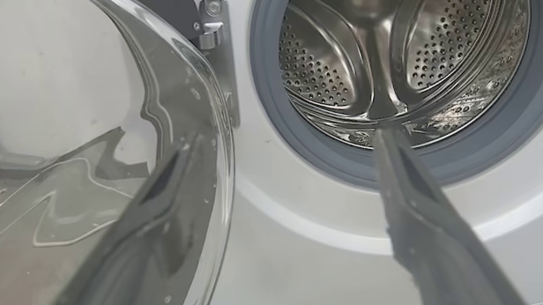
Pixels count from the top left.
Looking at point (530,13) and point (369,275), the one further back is point (369,275).
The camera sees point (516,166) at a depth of 19.1 inches.
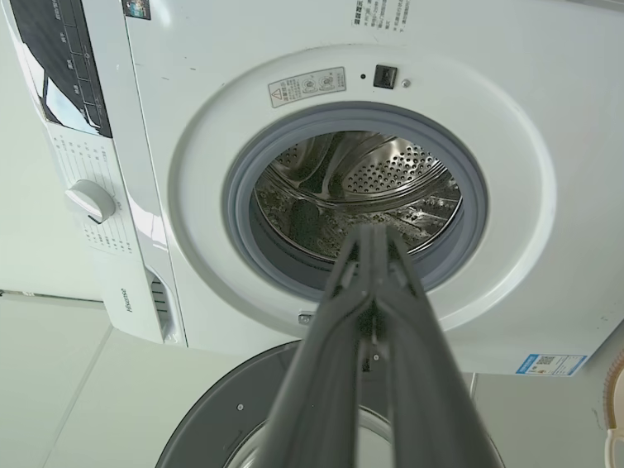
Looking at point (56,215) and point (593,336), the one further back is point (56,215).
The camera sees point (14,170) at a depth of 50.5 inches.
